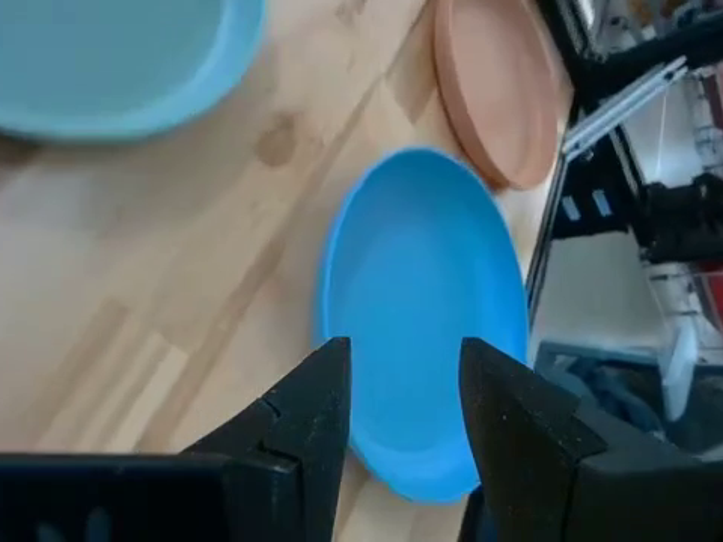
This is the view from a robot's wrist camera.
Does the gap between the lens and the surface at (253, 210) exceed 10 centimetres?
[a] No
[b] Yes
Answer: b
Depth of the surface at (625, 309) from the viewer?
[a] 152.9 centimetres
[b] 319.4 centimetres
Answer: b
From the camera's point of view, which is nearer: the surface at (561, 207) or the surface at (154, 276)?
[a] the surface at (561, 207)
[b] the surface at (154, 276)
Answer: b
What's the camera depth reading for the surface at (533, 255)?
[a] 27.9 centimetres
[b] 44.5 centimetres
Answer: b
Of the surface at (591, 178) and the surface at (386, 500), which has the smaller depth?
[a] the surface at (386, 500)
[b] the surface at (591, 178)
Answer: a
